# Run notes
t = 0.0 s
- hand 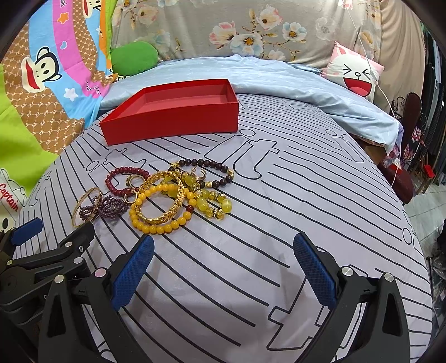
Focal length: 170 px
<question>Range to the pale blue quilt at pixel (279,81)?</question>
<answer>It's about 18.7 in away.</answer>
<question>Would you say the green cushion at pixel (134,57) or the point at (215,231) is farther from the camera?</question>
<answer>That would be the green cushion at pixel (134,57).</answer>
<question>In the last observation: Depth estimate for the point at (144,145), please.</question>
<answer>9.8 in.</answer>
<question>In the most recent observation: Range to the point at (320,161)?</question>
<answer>Depth: 8.4 in.</answer>
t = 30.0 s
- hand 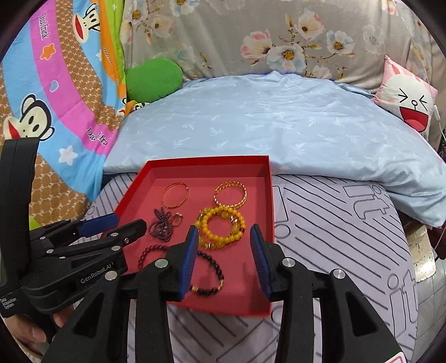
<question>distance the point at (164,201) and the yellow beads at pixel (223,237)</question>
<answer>My estimate is 5.5 in.</answer>
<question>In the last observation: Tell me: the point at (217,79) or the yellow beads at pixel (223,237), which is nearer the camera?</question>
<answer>The yellow beads at pixel (223,237), I think.</answer>
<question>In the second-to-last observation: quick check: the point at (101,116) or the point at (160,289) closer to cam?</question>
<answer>That would be the point at (160,289).</answer>
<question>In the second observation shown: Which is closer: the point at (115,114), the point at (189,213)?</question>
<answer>It looks like the point at (189,213) is nearer.</answer>
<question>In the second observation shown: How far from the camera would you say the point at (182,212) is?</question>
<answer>About 11.0 in from the camera.</answer>
